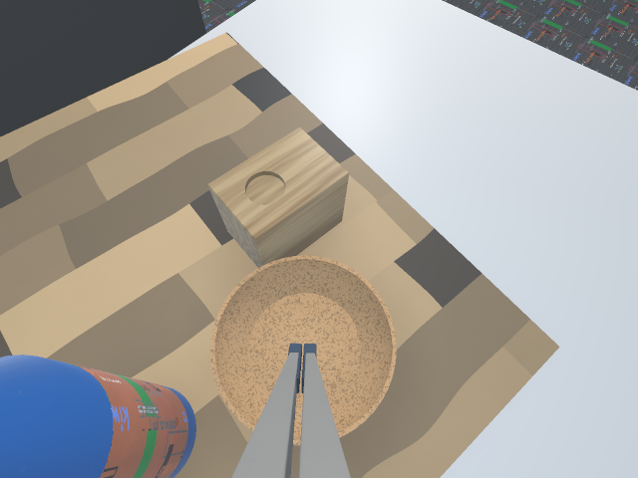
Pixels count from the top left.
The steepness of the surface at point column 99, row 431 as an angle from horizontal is 90 degrees.
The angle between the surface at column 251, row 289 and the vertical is 32 degrees.
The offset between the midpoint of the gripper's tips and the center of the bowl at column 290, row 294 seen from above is 10 millimeters.
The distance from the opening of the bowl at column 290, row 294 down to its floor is 21 millimeters.
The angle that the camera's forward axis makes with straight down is 26 degrees.
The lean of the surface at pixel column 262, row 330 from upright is 90 degrees.
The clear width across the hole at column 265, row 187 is 23 millimeters.
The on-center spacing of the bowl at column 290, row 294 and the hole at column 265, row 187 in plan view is 82 millimeters.
